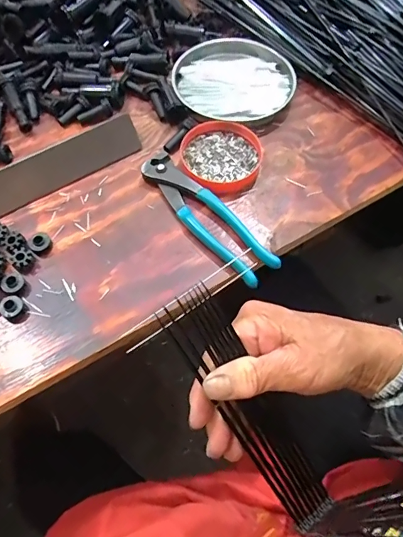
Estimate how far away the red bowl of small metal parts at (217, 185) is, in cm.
42.3
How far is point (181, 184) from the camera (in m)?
0.384
